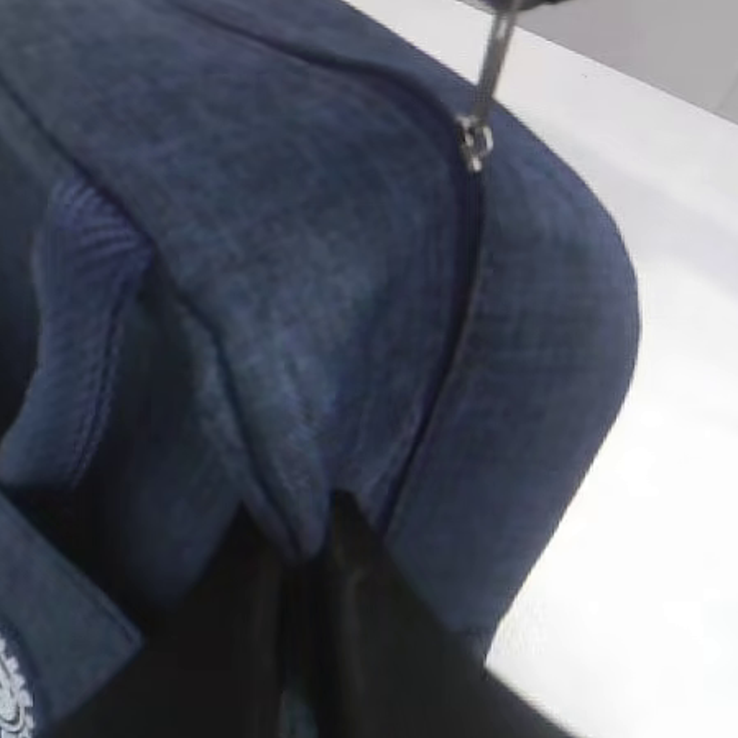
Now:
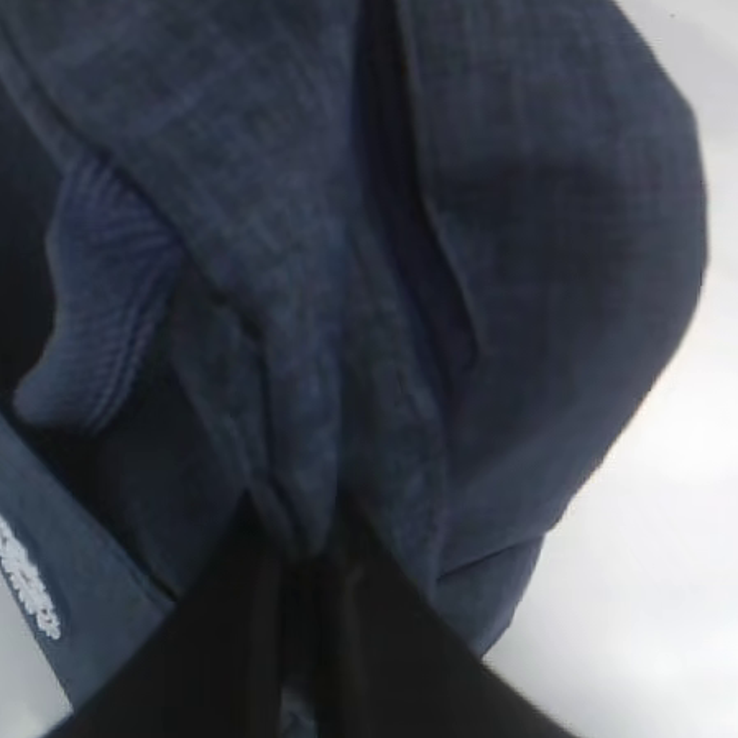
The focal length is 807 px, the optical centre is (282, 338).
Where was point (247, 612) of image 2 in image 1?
on the gripper
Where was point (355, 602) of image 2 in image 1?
on the gripper
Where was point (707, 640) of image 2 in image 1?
[616, 707]
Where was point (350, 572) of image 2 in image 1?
on the gripper
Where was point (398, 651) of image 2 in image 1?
on the gripper
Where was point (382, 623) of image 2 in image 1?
on the gripper
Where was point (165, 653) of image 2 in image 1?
on the gripper
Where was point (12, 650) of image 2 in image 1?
out of view
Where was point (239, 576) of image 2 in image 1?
on the gripper
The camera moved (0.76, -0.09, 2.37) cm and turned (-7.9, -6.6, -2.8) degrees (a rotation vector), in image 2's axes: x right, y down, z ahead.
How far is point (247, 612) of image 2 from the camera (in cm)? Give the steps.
In image 1: it moves with the camera, so can't triangulate
Depth ≈ 8.4 cm
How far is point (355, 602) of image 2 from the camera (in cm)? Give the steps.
In image 1: it moves with the camera, so can't triangulate
Depth ≈ 8.6 cm
